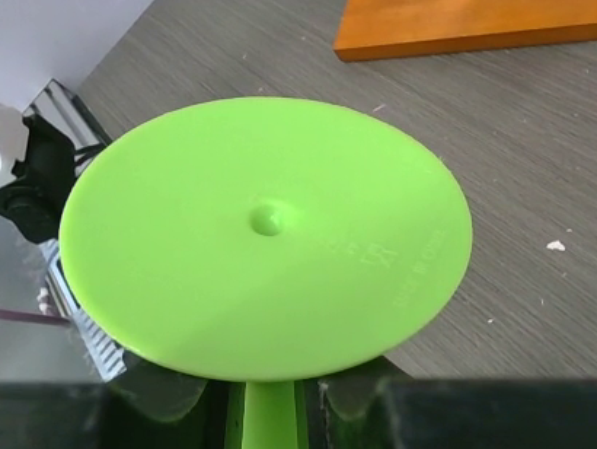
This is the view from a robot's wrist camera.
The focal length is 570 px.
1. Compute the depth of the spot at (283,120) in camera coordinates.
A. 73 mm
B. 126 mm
B. 126 mm
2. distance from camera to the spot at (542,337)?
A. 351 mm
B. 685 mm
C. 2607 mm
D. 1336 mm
A. 351 mm
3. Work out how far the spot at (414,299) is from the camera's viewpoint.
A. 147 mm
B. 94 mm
B. 94 mm
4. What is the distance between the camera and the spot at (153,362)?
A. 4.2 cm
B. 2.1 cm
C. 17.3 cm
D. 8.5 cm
D. 8.5 cm
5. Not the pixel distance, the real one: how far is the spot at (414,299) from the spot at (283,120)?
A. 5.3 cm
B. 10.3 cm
A. 5.3 cm
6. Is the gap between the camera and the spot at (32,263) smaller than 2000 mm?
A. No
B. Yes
B. Yes
